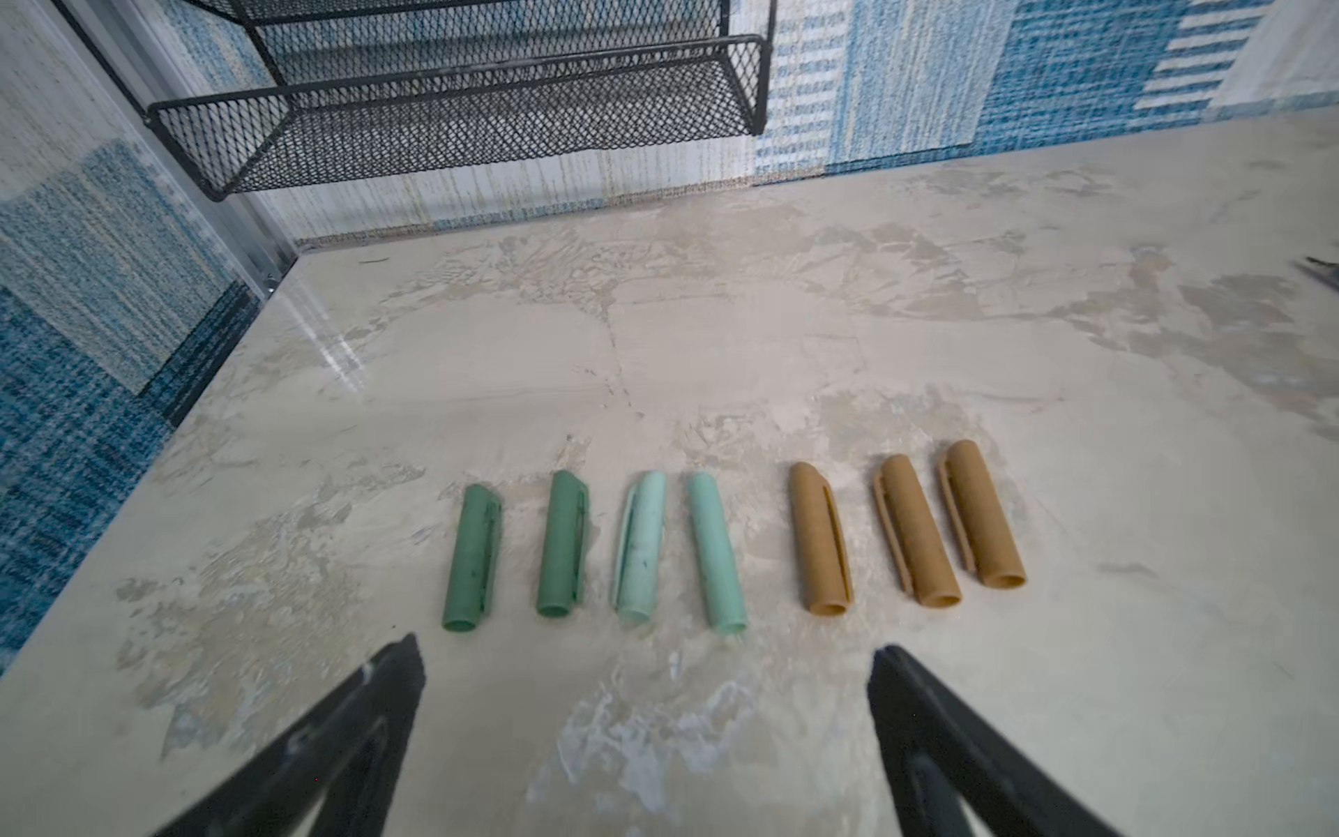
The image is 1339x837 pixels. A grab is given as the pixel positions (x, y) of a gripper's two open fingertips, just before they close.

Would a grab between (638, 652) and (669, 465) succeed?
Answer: Yes

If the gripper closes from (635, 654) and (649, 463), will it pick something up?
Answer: Yes

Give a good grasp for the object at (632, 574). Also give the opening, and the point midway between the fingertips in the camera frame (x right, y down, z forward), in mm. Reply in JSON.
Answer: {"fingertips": [[640, 664], [644, 458]], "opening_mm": 84, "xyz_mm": [0, 55, 195]}

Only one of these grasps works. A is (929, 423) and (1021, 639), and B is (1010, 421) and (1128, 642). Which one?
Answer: A

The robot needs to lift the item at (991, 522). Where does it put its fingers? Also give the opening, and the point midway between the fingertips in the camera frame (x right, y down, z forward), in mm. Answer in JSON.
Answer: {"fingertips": [[935, 429], [1022, 627]], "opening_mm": 83, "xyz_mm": [134, 41, 190]}

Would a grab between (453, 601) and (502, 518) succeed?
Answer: No

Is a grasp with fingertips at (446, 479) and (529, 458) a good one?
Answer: No

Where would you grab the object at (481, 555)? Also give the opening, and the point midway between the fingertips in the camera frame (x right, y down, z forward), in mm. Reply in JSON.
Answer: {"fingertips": [[437, 561], [522, 553]], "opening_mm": 37, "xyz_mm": [-69, 61, 199]}

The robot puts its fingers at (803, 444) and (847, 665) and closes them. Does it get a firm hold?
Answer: Yes

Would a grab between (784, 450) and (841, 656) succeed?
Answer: Yes

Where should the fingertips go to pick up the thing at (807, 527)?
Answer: [[789, 444], [849, 666]]

